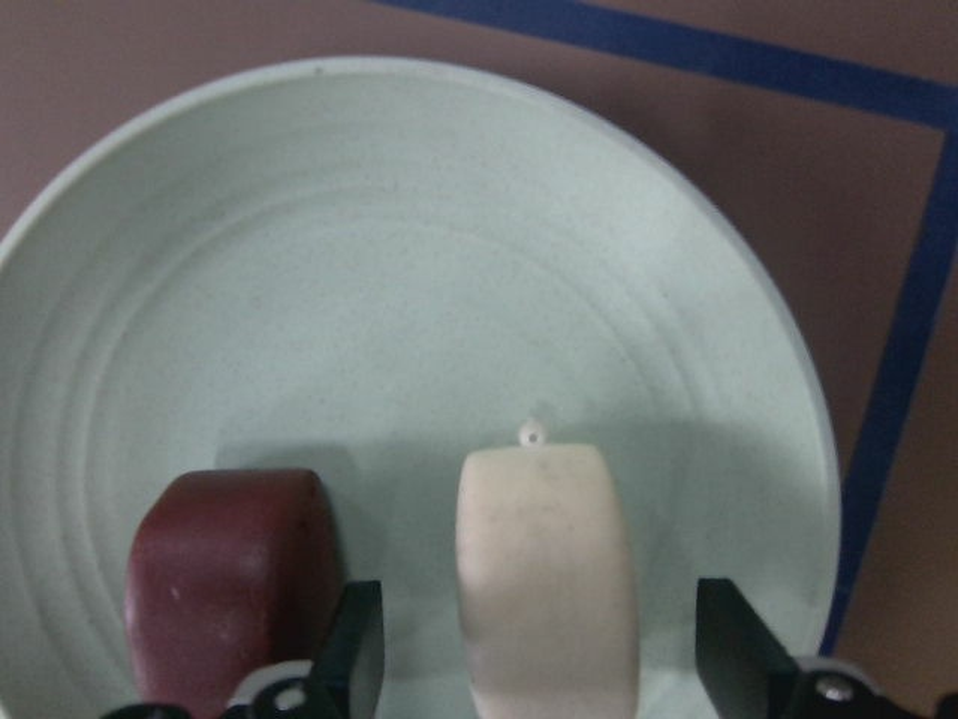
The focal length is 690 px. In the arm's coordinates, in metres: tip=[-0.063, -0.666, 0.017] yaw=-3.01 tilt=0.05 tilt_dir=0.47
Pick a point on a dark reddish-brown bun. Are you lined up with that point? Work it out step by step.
Dark reddish-brown bun: at (234, 577)
Where the gripper would land: (536, 610)
Gap right in the picture ≈ -0.061 m
Gap up in the picture ≈ 0.017 m
Picture right, in the arm's axes = (cos(yaw), sin(yaw)) = (cos(-3.01), sin(-3.01)) = (-0.991, -0.131)
Picture up, in the arm's axes = (-sin(yaw), cos(yaw)) = (0.131, -0.991)
Move = gap right × picture right + gap up × picture up = -0.061 × (-0.991, -0.131) + 0.017 × (0.131, -0.991) = (0.063, -0.009) m
Target = tip + move = (-0.063, -0.666) + (0.063, -0.009) = (0.000, -0.675) m
Length of the move = √(0.063² + (-0.009)²) = 0.064 m
Lined up (within 0.02 m)? 0.064 ≥ 0.02, so no
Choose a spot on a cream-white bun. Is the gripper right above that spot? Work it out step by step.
Cream-white bun: at (547, 584)
Where the gripper would land: (536, 610)
Gap right in the picture ≈ 0.001 m
Gap up in the picture ≈ 0.018 m
Picture right, in the arm's axes = (cos(yaw), sin(yaw)) = (cos(-3.01), sin(-3.01)) = (-0.991, -0.131)
Picture up, in the arm's axes = (-sin(yaw), cos(yaw)) = (0.131, -0.991)
Move = gap right × picture right + gap up × picture up = 0.001 × (-0.991, -0.131) + 0.018 × (0.131, -0.991) = (0.001, -0.018) m
Target = tip + move = (-0.063, -0.666) + (0.001, -0.018) = (-0.062, -0.684) m
Length of the move = √(0.001² + (-0.018)²) = 0.018 m
Lined up (within 0.02 m)? 0.018 < 0.02, so yes
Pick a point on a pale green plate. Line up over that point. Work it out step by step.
Pale green plate: at (373, 271)
Where the gripper would land: (536, 610)
Gap right in the picture ≈ -0.038 m
Gap up in the picture ≈ 0.079 m
Picture right, in the arm's axes = (cos(yaw), sin(yaw)) = (cos(-3.01), sin(-3.01)) = (-0.991, -0.131)
Picture up, in the arm's axes = (-sin(yaw), cos(yaw)) = (0.131, -0.991)
Move = gap right × picture right + gap up × picture up = -0.038 × (-0.991, -0.131) + 0.079 × (0.131, -0.991) = (0.048, -0.073) m
Target = tip + move = (-0.063, -0.666) + (0.048, -0.073) = (-0.015, -0.739) m
Length of the move = √(0.048² + (-0.073)²) = 0.087 m
Lined up before moving (within 0.02 m)? 0.087 ≥ 0.02, so no
